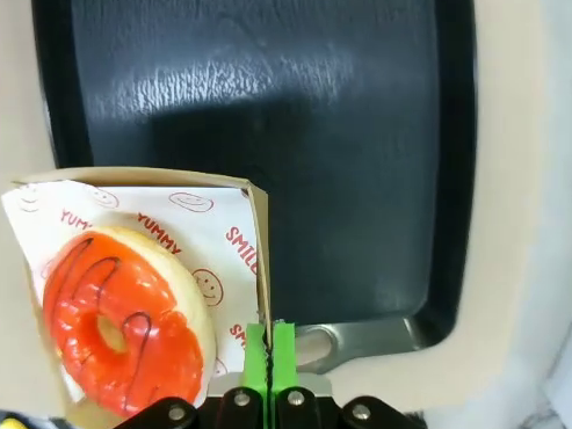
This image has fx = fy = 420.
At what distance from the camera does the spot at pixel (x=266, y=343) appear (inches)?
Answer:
5.5 inches
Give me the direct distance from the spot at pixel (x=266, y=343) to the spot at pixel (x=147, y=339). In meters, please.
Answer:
0.046 meters
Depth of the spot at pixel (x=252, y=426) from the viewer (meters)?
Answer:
0.095 meters
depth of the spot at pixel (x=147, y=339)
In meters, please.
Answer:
0.148 meters
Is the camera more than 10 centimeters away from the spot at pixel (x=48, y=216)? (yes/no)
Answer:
yes
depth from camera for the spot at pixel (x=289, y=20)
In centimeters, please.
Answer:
25.7 centimeters
